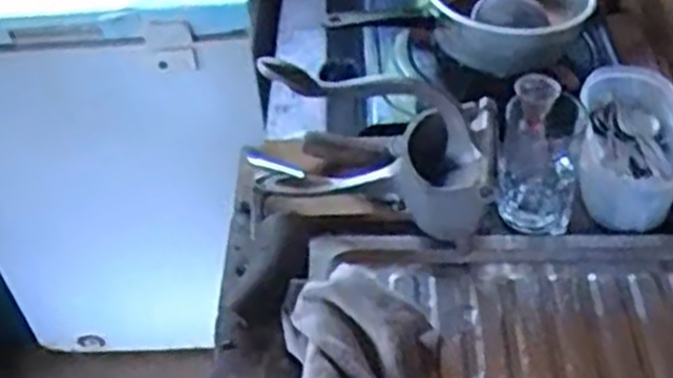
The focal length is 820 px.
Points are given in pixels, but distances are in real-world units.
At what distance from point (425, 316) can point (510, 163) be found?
19.2 centimetres

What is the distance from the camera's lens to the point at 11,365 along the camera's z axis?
1755 millimetres

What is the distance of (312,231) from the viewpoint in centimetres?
80.5

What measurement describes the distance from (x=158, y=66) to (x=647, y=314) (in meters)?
0.81

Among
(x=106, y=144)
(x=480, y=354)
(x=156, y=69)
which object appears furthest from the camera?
(x=106, y=144)

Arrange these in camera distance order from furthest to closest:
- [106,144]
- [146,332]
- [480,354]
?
[146,332] > [106,144] > [480,354]

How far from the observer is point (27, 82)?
133.5cm

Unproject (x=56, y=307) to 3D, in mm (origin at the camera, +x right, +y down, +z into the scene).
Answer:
(-658, 277, 1917)

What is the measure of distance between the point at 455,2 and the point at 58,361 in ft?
3.92

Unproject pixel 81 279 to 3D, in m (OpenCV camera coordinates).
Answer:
(-0.587, 0.209, 1.881)

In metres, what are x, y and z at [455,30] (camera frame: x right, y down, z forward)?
(0.136, -0.181, 0.949)

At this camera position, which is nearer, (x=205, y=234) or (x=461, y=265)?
(x=461, y=265)

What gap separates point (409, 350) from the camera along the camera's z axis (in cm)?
68.6

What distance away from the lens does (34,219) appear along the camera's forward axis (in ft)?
5.66

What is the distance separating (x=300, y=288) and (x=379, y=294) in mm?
82

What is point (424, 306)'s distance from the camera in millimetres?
750

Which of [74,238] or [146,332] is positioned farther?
[146,332]

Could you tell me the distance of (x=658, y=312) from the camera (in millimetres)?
780

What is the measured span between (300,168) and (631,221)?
337 mm

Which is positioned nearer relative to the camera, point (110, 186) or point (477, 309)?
point (477, 309)

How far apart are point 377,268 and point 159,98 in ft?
2.41

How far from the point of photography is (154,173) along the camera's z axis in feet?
5.29

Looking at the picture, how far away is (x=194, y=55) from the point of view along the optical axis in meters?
1.25
